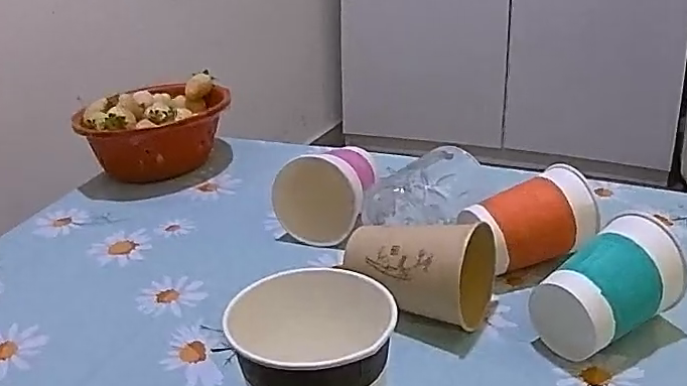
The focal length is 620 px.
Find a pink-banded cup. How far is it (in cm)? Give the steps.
Position in the image: (322, 193)
Opposite edges: (301, 242), (337, 150)
Apparent span = sqrt((337 - 301)**2 + (242 - 150)**2) = 99 px
Physical span ~ 8.2 cm
Depth = focal length * physical span / apparent span = 620 * 8.2 / 99 = 51.4 cm
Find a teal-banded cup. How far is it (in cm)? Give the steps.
Position in the image: (607, 293)
Opposite edges: (581, 246), (633, 330)
Apparent span = sqrt((633 - 581)**2 + (330 - 246)**2) = 99 px
Physical span ~ 6.2 cm
Depth = focal length * physical span / apparent span = 620 * 6.2 / 99 = 38.8 cm
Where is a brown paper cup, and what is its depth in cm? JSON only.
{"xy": [422, 267], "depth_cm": 37.9}
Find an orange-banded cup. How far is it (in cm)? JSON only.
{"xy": [533, 219], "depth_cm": 44.2}
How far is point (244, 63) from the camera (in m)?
1.365
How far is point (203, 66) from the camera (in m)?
1.214
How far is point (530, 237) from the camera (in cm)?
44.3
